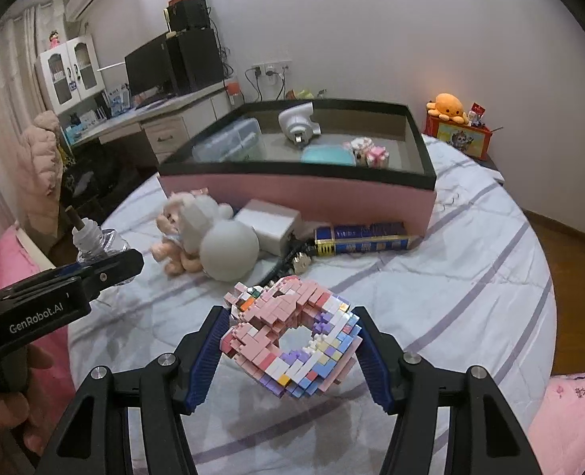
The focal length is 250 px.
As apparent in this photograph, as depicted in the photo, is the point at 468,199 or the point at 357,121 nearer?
the point at 468,199

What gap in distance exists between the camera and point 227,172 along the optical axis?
0.704 feet

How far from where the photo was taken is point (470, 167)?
10.61 inches

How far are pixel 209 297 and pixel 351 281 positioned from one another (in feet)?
0.346

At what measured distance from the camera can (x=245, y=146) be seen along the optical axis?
0.276 metres

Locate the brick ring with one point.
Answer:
(289,339)

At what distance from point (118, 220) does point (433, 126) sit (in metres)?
1.197

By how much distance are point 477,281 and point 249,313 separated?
6.75 inches

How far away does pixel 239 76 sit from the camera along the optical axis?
1.234 metres

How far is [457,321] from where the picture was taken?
0.133 metres

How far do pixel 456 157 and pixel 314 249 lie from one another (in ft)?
0.896

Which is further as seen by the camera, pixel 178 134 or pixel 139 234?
pixel 178 134

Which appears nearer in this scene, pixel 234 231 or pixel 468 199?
pixel 234 231

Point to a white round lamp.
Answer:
[230,251]

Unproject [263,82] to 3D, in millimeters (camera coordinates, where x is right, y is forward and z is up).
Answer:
(-163, 1224, 909)

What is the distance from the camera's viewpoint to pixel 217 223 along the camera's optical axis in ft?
0.584

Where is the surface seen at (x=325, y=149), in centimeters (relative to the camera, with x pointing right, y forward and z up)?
(3.3, 23.5, 8.8)

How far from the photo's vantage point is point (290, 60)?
109.8 centimetres

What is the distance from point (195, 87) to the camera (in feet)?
3.416
